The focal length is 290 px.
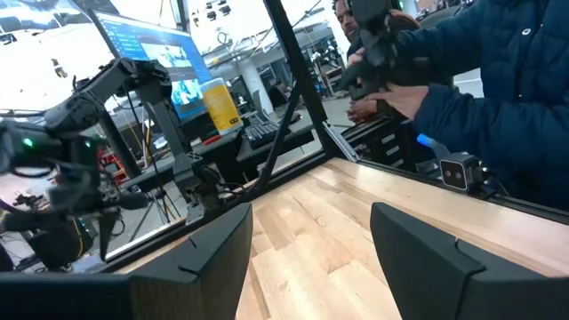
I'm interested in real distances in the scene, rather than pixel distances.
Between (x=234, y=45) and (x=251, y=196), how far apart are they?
386.5cm

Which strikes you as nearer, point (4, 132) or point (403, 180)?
point (4, 132)

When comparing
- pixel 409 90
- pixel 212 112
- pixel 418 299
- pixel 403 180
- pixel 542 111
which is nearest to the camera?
pixel 418 299

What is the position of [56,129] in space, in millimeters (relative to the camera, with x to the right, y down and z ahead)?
(-364, -53, 449)

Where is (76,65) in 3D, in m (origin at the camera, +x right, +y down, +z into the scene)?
(-2.567, -1.195, 3.478)

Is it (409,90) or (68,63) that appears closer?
(409,90)

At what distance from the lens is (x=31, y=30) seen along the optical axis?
3294mm

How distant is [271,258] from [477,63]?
0.507 metres

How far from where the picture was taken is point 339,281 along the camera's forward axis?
0.361m

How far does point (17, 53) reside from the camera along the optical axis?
10.955ft

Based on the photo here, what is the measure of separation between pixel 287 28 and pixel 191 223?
562 millimetres

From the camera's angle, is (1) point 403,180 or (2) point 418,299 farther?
(1) point 403,180

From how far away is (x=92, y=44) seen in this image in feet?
11.406

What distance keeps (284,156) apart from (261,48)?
3.567 metres

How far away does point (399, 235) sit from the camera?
84 mm

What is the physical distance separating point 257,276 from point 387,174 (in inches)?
12.70

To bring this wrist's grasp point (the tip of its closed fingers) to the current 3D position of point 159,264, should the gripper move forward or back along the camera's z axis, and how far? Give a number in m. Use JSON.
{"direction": "back", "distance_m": 0.049}

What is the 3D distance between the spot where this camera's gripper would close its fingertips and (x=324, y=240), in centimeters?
36.8

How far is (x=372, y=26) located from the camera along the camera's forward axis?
1.533ft

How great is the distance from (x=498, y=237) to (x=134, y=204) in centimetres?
53.6

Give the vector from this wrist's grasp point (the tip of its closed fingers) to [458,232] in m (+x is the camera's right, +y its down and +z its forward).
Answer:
(0.202, 0.067, 0.243)

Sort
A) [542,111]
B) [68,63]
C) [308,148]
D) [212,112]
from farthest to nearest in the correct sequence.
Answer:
[68,63]
[212,112]
[308,148]
[542,111]

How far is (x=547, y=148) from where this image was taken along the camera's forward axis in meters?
0.374

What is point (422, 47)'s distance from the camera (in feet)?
1.789

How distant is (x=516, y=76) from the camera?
435mm

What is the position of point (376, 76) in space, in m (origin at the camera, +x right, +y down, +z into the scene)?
(0.157, -0.151, 0.501)

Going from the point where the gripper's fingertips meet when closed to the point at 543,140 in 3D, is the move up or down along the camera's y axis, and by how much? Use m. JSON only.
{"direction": "up", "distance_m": 0.048}
